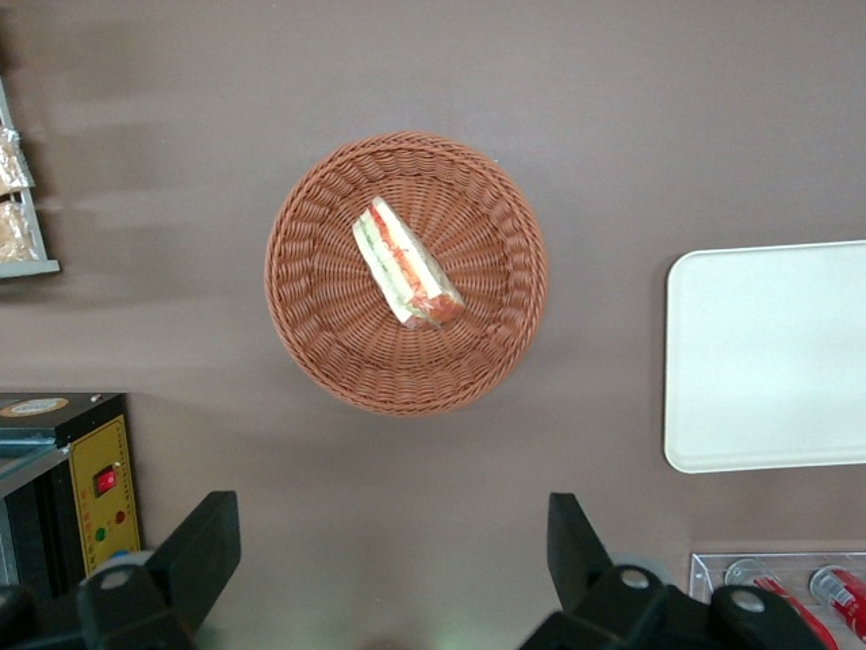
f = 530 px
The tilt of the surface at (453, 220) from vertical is 88°.
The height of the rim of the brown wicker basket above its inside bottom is 46 mm.
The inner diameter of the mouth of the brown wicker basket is 274 mm.
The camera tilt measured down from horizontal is 80°.
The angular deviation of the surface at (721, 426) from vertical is 89°.
